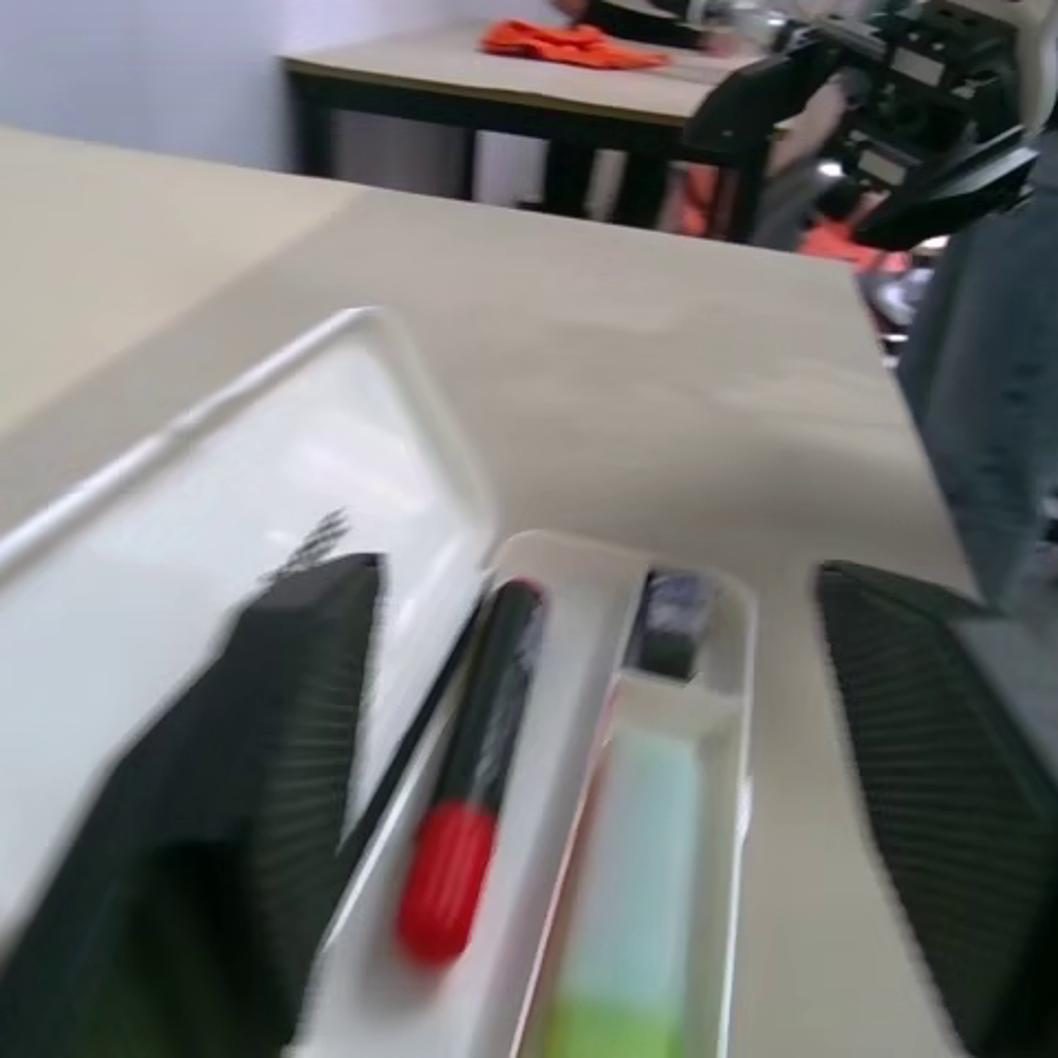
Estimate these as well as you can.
How far back from the lens is the red marker? [inches]
7.3 inches
width of the red marker? [inches]
0.6 inches
